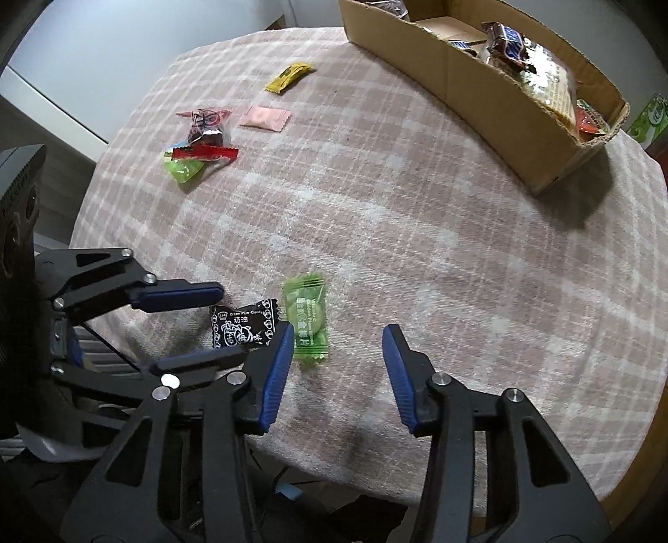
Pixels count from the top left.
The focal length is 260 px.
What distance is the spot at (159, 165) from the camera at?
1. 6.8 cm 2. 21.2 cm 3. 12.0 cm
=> 2.
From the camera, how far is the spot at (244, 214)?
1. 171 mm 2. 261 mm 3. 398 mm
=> 1.
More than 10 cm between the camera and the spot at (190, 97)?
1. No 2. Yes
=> 2.
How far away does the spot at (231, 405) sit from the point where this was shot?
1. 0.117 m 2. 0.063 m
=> 2.
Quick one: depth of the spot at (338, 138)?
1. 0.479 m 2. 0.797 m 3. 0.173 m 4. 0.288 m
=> 3.
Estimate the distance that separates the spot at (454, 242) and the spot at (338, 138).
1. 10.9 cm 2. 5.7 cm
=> 1.
